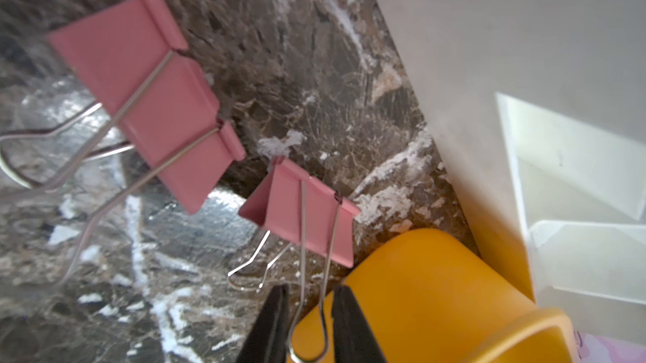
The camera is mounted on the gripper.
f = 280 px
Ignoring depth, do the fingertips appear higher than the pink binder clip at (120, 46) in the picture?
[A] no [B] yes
A
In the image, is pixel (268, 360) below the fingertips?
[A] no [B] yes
B
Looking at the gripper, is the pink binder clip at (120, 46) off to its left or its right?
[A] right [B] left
B
